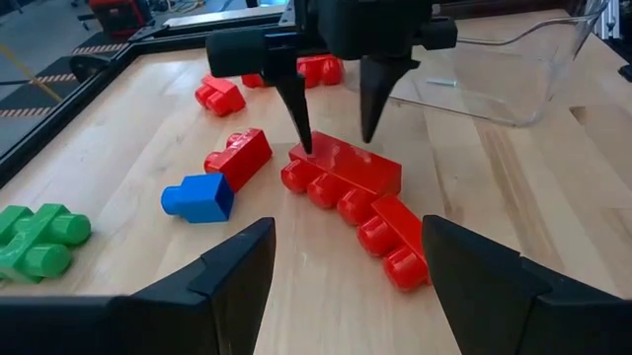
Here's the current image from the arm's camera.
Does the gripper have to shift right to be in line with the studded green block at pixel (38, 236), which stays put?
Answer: no
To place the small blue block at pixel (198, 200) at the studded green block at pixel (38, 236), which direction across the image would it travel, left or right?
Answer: left
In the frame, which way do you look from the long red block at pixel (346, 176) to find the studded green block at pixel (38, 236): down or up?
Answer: down
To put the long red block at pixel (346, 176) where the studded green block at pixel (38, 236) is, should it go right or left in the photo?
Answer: left
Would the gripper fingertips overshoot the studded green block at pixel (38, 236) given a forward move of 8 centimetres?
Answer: no
